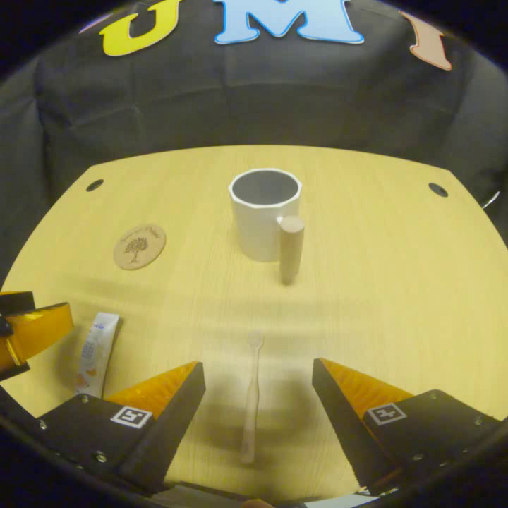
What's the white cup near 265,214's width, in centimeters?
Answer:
around 6.7 cm
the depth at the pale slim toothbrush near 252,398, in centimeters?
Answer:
around 18.7 cm
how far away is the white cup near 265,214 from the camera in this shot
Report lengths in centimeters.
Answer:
around 22.4 cm
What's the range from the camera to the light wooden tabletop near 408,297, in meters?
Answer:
around 0.248 m
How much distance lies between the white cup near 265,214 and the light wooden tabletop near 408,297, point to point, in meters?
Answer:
around 0.218 m
